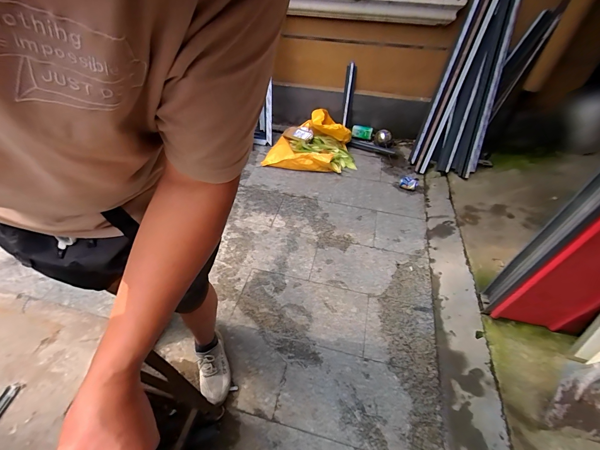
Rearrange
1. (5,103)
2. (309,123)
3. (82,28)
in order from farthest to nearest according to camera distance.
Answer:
1. (309,123)
2. (5,103)
3. (82,28)

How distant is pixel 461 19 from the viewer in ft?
5.707

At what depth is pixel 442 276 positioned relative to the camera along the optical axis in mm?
1368

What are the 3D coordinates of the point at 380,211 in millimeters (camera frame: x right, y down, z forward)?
(493, -84, 1678)

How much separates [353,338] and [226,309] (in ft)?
1.902

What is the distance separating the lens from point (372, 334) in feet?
3.941

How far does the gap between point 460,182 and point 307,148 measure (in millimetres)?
1061

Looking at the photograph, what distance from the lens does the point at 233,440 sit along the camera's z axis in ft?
3.109

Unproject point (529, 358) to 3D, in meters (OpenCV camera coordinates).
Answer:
(0.902, 0.524, 1.082)

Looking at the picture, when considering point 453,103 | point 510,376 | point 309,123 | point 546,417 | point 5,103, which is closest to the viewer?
point 5,103

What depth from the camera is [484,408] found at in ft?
3.264

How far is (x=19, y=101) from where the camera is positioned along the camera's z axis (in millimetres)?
184

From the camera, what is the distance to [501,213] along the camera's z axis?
1612 mm

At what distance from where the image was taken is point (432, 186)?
5.893 feet

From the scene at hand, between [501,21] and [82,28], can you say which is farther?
[501,21]

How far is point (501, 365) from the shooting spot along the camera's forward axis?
108.3cm

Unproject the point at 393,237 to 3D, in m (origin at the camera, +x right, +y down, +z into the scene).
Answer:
(0.529, 0.071, 1.553)

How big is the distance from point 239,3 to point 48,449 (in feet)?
1.846

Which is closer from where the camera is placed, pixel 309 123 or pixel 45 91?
pixel 45 91

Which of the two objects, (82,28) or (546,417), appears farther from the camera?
(546,417)

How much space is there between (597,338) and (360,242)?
97.9cm

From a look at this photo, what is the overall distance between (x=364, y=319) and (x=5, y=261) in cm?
182.2

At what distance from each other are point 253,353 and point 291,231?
0.676m
